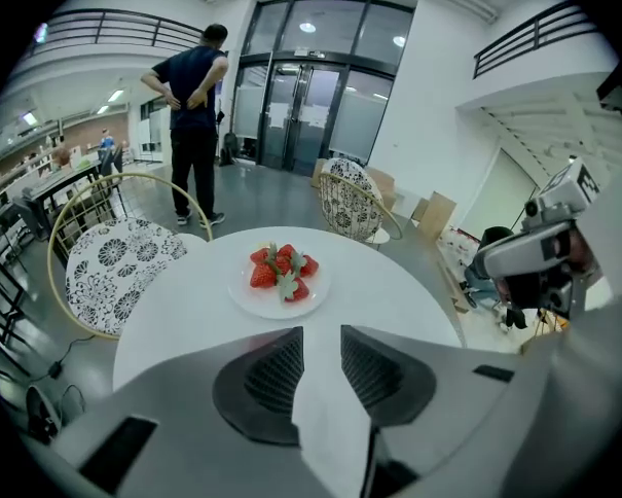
**Judging from the image, how far is the point at (335,147) from the strawberries located at (281,272)?**
11.8 feet.

**Which object, the point at (335,147) or the point at (361,308), has more distance to the camera?**
The point at (335,147).

**Determine whether the strawberries located at (281,272) is located at a distance greater than 0.5 feet from the camera.**
Yes.

**Identify the one closer to the camera: the point at (221,182) or the point at (223,167).**
The point at (221,182).

**Depth to the point at (303,184), please.**
10.3 feet.

**The point at (362,164) — depth?**
9.8 feet.

**Find the depth of the point at (304,206).**
7.8 feet.

